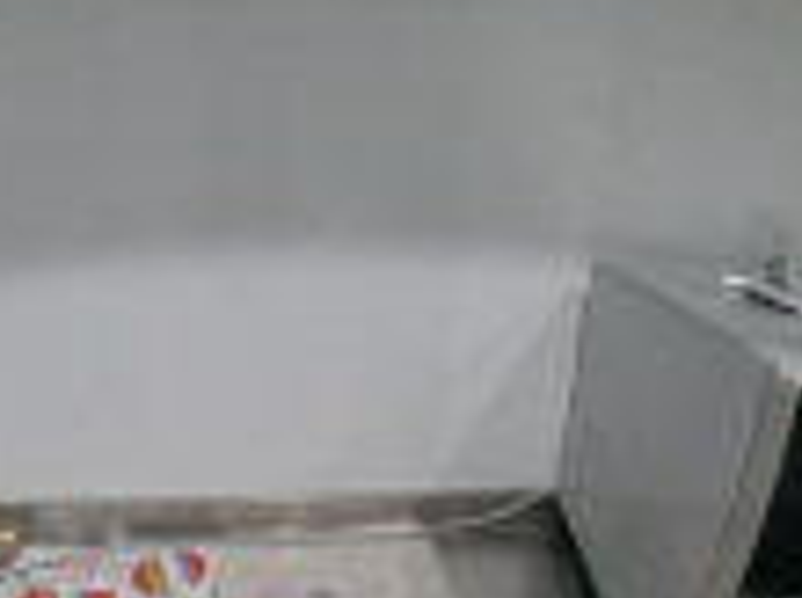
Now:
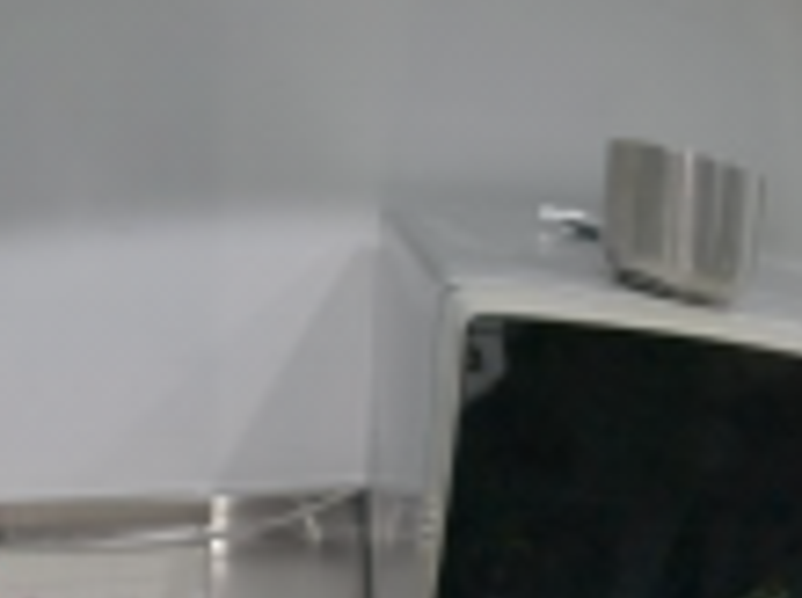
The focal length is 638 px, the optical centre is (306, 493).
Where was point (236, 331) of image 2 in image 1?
[466, 353]
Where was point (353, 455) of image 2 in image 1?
[547, 464]
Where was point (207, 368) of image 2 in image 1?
[438, 383]
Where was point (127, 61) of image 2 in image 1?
[387, 106]
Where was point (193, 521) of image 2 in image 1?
[412, 516]
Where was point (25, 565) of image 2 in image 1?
[259, 556]
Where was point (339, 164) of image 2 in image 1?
[557, 218]
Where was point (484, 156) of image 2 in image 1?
[661, 220]
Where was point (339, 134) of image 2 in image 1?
[558, 194]
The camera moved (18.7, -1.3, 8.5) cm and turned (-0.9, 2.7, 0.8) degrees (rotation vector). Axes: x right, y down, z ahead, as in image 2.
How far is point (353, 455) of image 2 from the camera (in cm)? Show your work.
Match in image 1: (547, 464)
Lens distortion: too large to triangulate
Estimated depth ~ 59.4 cm
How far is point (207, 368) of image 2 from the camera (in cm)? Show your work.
Match in image 1: (438, 383)
Lens distortion: small
With the camera's turn undone = (438, 383) rotated by (0.9, -2.7, -0.8) degrees = (406, 372)
Shift in x = 406 - 207 = 199 px
Pixels from centre = 406 - 306 = 100 px
Depth = (focal length * move right - pixels from centre * move ahead) / shift = (638 * 18.7 - 100 * 8.5) / 199 = (11930.6 - 850) / 199 = 11080.6 / 199 = 55.7 cm
